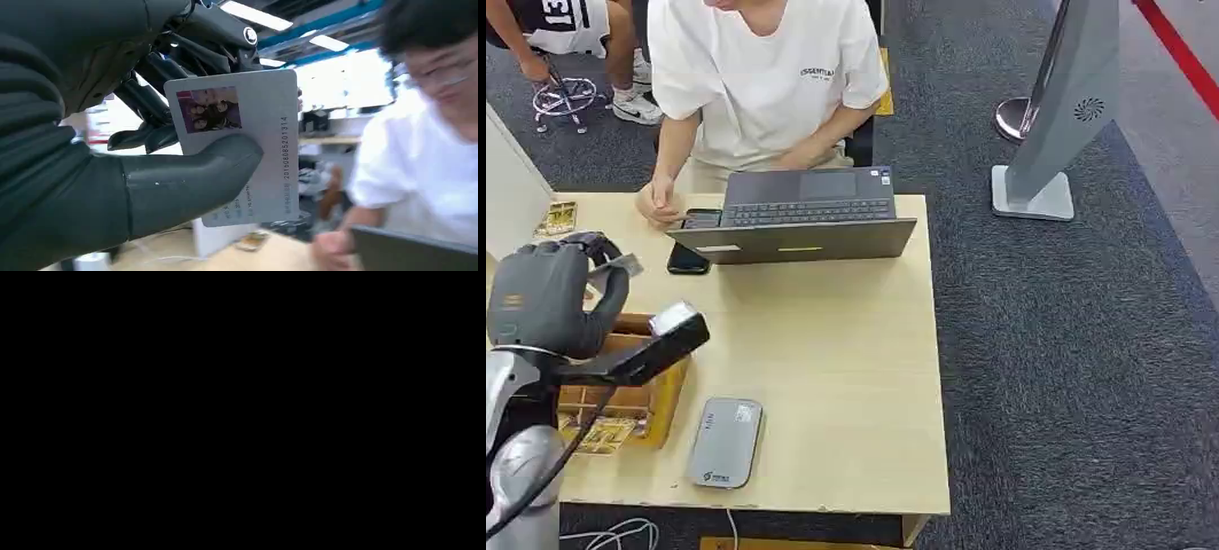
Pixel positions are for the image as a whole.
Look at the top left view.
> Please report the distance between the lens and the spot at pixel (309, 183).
1.8 m
